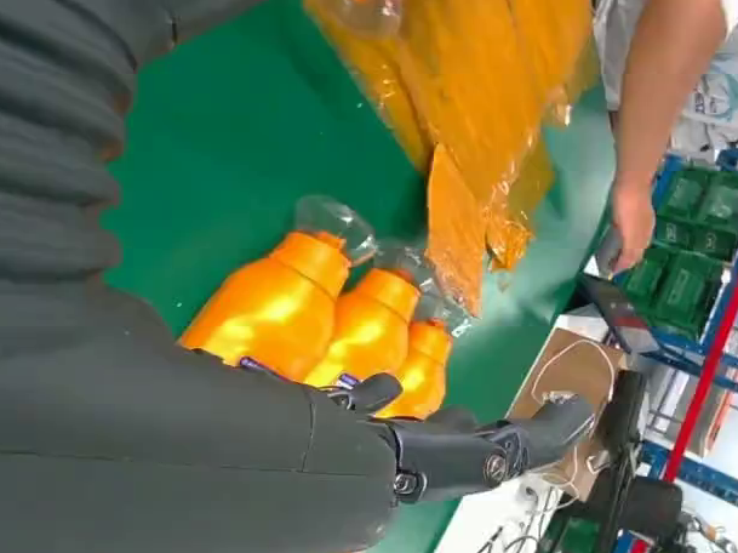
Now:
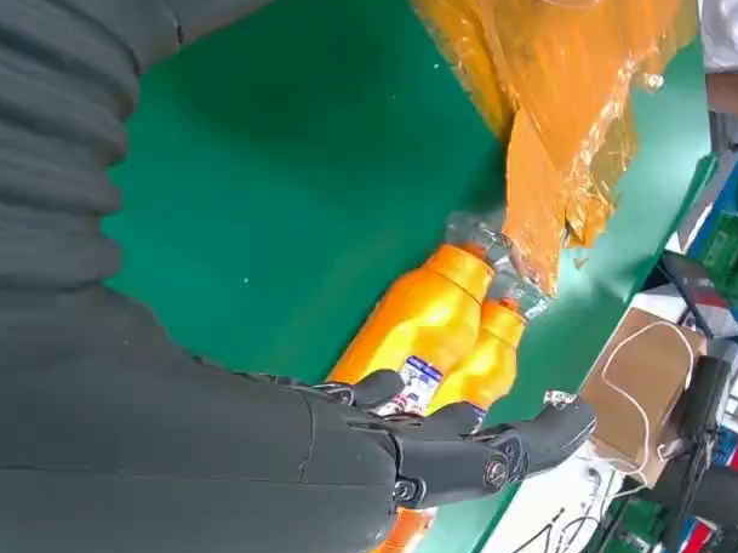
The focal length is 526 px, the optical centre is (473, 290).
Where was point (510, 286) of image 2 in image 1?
[436, 307]
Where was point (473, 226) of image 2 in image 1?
[398, 250]
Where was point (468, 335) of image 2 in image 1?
[397, 353]
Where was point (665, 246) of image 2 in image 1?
[584, 270]
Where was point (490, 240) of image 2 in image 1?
[414, 263]
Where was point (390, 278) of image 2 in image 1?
hidden
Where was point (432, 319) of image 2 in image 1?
[364, 338]
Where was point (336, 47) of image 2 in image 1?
[265, 88]
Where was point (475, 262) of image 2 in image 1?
[402, 284]
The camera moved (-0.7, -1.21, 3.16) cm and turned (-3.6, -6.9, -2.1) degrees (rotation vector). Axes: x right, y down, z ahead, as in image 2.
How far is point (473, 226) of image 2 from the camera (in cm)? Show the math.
Match in image 1: (398, 250)
Lens distortion: small
With the camera's turn undone = (398, 250) rotated by (3.6, 6.9, 2.1) degrees = (464, 216)
Parallax in y = 216 − 226 = -10 px
Pixels from centre = 216 − 290 = -74 px
Depth = (focal length × move down − pixels from centre × move ahead) ÷ parallax = (526 × (-1.21) − (-74) × 3.16) ÷ (-10) = (-636.46 − (-233.84)) ÷ (-10) = -402.62 ÷ (-10) = 40.3 cm
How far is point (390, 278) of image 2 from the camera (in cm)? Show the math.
Match in image 1: hidden, so can't triangulate
Depth by eye ≈ 40.3 cm
